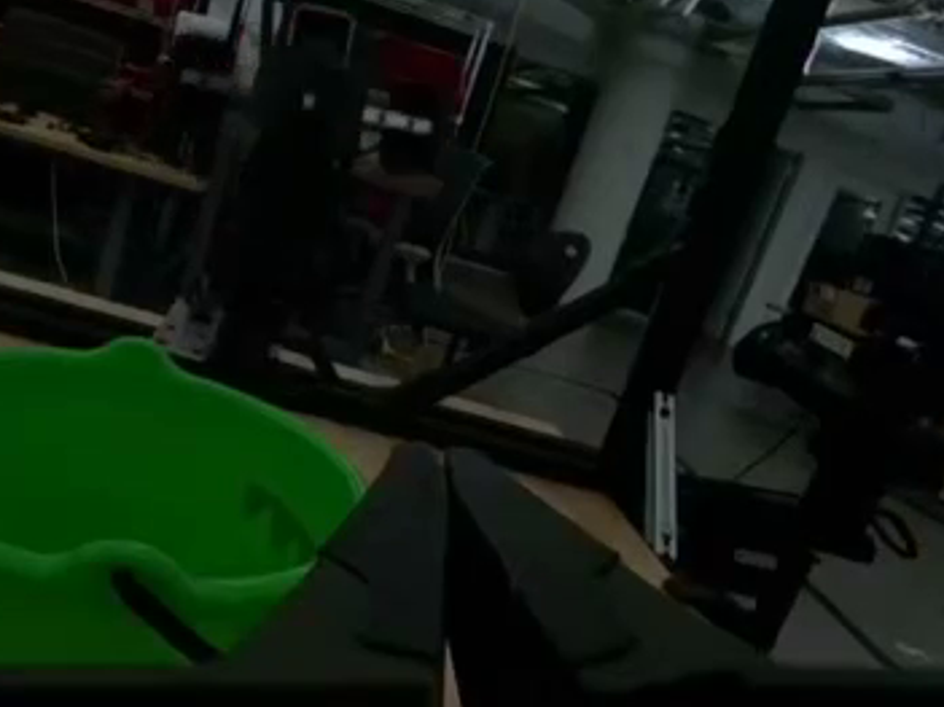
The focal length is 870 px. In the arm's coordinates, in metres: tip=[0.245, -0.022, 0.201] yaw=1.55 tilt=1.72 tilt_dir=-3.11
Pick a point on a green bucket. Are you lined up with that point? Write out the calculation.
Green bucket: at (103, 506)
Spot straight below the gripper: below the image
Error right in the image: about -0.087 m
Error up in the image: about 0.223 m
Image right, in the arm's axes = (cos(yaw), sin(yaw)) = (cos(1.55), sin(1.55)) = (0.021, 1.000)
Image up, in the arm's axes = (-sin(yaw), cos(yaw)) = (-1.000, 0.021)
Move = error right * image right + error up * image up = -0.087 * (0.021, 1.000) + 0.223 * (-1.000, 0.021) = (-0.225, -0.082) m
Goal = tip + move = (0.245, -0.022) + (-0.225, -0.082) = (0.020, -0.104) m
Distance to move = sqrt((-0.225)^2 + (-0.082)^2) = 0.239 m
Lined up (within 0.02 m)? 0.239 >= 0.02, so no
